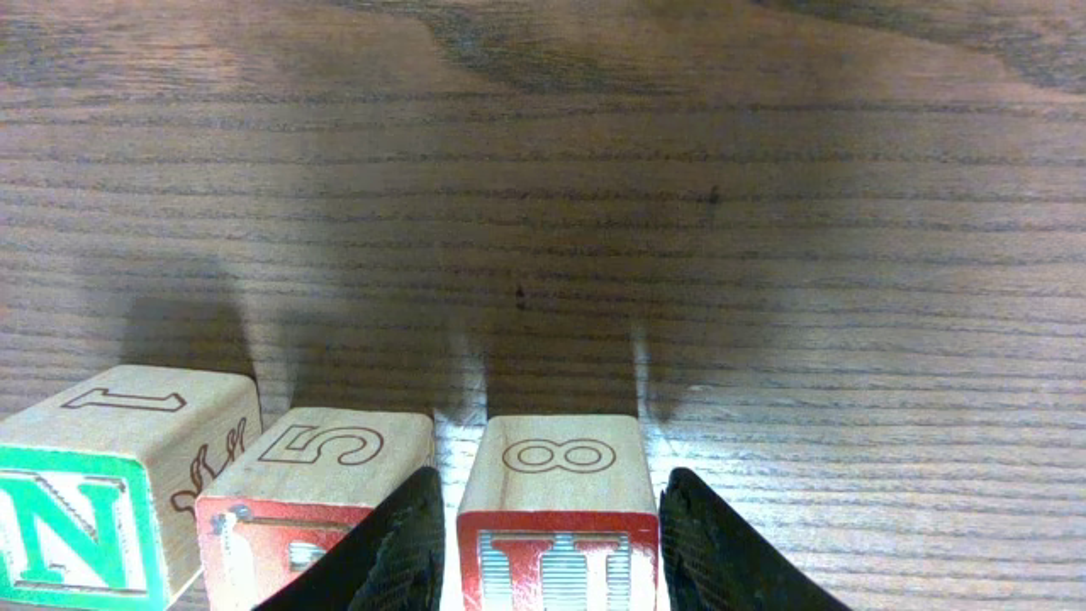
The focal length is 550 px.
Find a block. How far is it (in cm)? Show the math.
Position in the image: (555, 520)
Edges: (459, 513), (655, 513)
Size in the image = 655 − 459 = 196 px
Physical size ≈ 2.8 cm
Distance = focal length × physical size ÷ size in the image = 550 × 2.8 ÷ 196 = 7.9 cm
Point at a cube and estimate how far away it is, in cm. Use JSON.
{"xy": [330, 460], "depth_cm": 9.3}
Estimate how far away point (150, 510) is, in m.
0.084
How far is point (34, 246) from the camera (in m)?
0.104
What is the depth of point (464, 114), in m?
0.093
